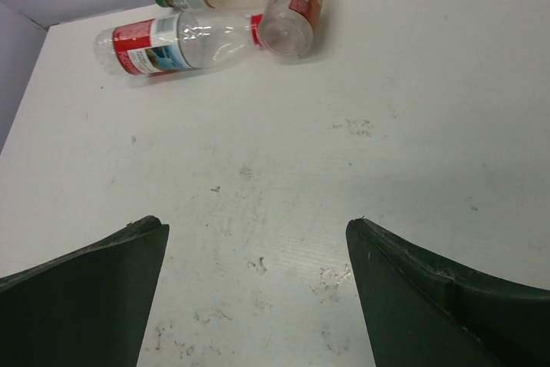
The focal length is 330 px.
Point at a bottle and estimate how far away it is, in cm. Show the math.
Pixel: (290, 17)
Endpoints: (262, 20), (315, 30)
Size in pixels = √((315 - 262)² + (30 - 20)²) = 54 px
Real size ≈ 5.5 cm
Depth = focal length × real size / size in pixels = 330 × 5.5 / 54 = 33.6 cm
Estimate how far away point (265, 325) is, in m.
0.294
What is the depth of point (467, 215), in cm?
25.5
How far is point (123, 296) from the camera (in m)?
0.105
